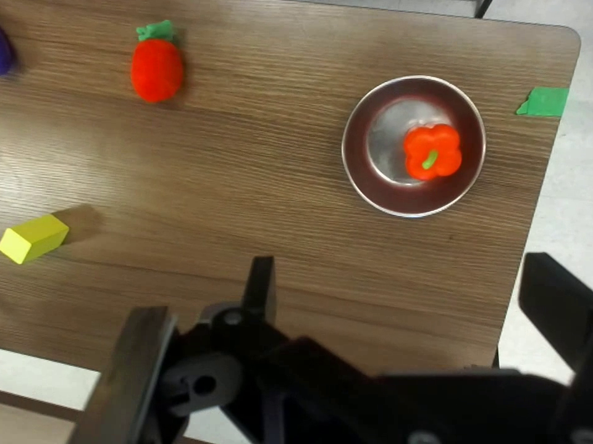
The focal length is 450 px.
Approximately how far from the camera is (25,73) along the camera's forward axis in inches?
19.12

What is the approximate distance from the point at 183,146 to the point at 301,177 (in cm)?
12.7

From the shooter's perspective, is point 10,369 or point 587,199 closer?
point 587,199

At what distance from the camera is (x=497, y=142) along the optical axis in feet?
1.333

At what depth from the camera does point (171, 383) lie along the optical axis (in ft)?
0.337

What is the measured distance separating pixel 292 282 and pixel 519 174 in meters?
0.249

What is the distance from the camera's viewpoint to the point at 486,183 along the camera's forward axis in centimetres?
41.8

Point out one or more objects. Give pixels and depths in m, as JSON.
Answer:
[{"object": "table", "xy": [270, 185], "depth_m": 0.464}, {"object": "pot", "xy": [412, 201], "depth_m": 0.425}, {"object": "green tape", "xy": [545, 101], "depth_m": 0.388}]

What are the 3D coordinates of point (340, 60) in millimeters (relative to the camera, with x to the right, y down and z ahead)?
(41, -150, 418)

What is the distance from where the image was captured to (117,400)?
0.288ft

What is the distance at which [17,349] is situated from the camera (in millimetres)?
599

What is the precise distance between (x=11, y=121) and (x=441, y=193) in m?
0.457

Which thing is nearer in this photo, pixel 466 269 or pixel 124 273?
pixel 466 269

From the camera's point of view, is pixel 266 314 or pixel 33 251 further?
pixel 33 251

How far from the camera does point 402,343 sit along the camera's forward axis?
478 mm

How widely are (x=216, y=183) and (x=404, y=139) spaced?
0.642 ft

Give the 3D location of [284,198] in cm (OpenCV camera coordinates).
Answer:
(-1.2, -2.4, 46.4)

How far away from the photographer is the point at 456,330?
0.462m
